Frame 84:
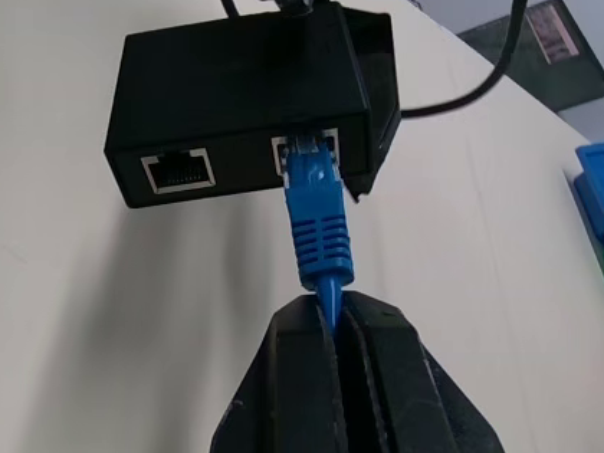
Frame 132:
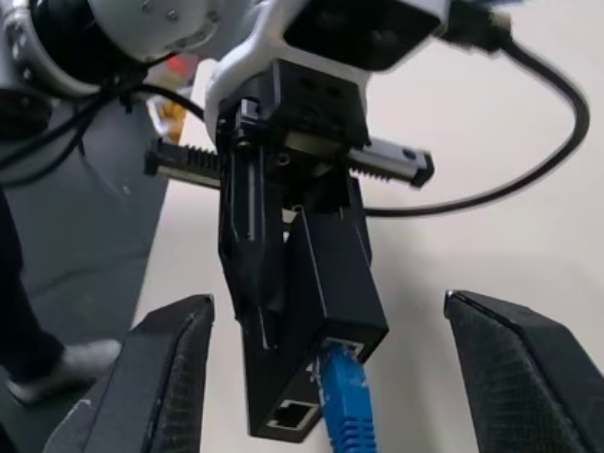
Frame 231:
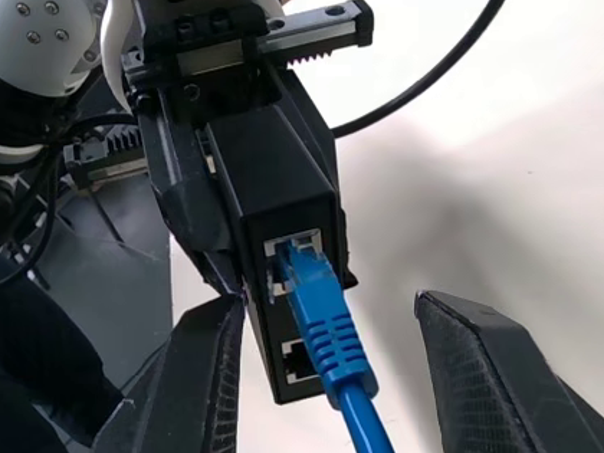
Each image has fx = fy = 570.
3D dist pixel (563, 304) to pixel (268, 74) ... 129 millimetres.
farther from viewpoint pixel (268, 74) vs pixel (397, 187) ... Pixel (397, 187).
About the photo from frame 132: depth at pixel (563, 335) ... 78 millimetres.
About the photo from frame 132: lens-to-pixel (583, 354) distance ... 74 millimetres.
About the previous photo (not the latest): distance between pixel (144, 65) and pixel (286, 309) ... 193 millimetres.
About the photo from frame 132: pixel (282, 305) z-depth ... 148 millimetres.
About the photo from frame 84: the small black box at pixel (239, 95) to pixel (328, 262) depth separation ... 34 millimetres.
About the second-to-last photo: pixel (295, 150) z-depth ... 189 millimetres.
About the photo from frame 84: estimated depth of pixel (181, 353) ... 205 millimetres.
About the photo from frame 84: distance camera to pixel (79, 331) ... 184 millimetres.
